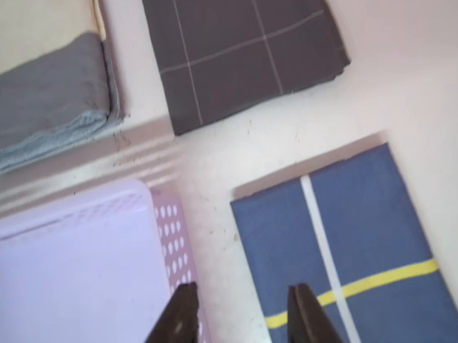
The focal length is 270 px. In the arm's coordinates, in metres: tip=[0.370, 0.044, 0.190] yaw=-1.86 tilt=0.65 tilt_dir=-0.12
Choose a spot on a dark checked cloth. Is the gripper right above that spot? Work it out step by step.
Dark checked cloth: pixel (246, 39)
Spot straight below the gripper: (275, 234)
Offset right in the picture ≈ -0.031 m
Offset up in the picture ≈ 0.193 m
Picture right, in the arm's axes = (cos(yaw), sin(yaw)) = (cos(-1.86), sin(-1.86)) = (-0.285, -0.958)
Picture up, in the arm's axes = (-sin(yaw), cos(yaw)) = (0.958, -0.285)
Move = offset right * picture right + offset up * picture up = -0.031 * (-0.285, -0.958) + 0.193 * (0.958, -0.285) = (0.194, -0.025) m
New position = tip + move = (0.370, 0.044) + (0.194, -0.025) = (0.564, 0.019) m
Length of the move = sqrt(0.194^2 + (-0.025)^2) = 0.196 m
Lined up (within 0.02 m)? 0.196 >= 0.02, so no
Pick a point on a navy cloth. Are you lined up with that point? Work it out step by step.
Navy cloth: pixel (414, 336)
Spot straight below the gripper: (275, 234)
Offset right in the picture ≈ 0.118 m
Offset up in the picture ≈ -0.075 m
Picture right, in the arm's axes = (cos(yaw), sin(yaw)) = (cos(-1.86), sin(-1.86)) = (-0.285, -0.958)
Picture up, in the arm's axes = (-sin(yaw), cos(yaw)) = (0.958, -0.285)
Move = offset right * picture right + offset up * picture up = 0.118 * (-0.285, -0.958) + (-0.075) * (0.958, -0.285) = (-0.105, -0.092) m
New position = tip + move = (0.370, 0.044) + (-0.105, -0.092) = (0.265, -0.048) m
Length of the move = sqrt((-0.105)^2 + (-0.092)^2) = 0.140 m
Lined up (within 0.02 m)? 0.140 >= 0.02, so no
